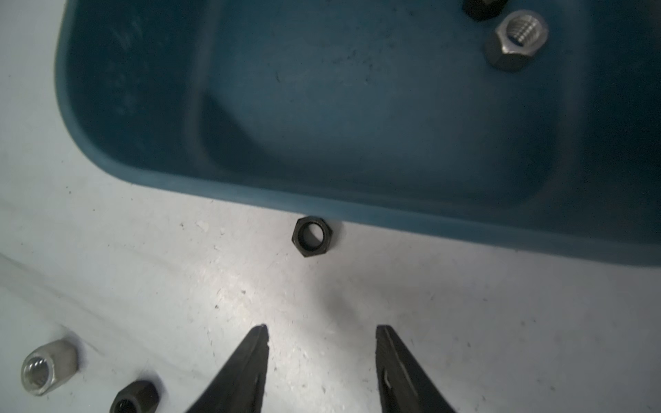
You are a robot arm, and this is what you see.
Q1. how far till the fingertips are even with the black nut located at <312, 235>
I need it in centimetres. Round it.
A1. The black nut located at <312, 235>: 5 cm.

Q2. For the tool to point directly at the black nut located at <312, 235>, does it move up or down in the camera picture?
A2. Shift up, then it points at the black nut located at <312, 235>.

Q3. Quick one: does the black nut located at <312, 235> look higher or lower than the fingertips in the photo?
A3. The black nut located at <312, 235> is higher in the photo.

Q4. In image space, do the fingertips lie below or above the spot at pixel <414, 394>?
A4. The fingertips appear above the spot at pixel <414, 394> in the picture.

